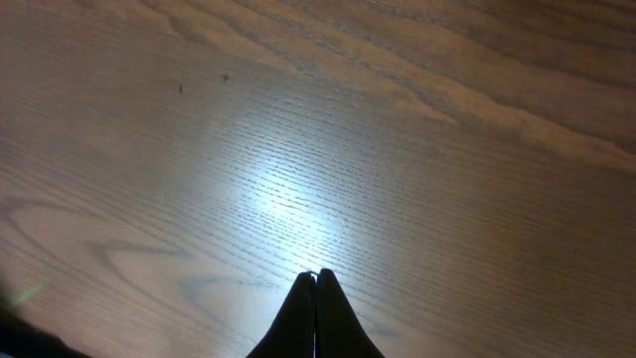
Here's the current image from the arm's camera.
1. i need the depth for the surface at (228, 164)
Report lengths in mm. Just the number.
253
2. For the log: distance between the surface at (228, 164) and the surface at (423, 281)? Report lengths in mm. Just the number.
179
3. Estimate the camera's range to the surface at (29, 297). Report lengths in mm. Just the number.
366
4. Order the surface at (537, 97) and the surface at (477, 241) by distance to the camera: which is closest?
surface at (537, 97)
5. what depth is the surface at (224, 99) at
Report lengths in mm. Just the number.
236
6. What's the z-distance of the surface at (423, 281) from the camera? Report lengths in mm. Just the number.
252
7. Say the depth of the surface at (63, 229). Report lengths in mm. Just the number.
317
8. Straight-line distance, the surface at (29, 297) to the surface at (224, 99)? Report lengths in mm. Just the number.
350
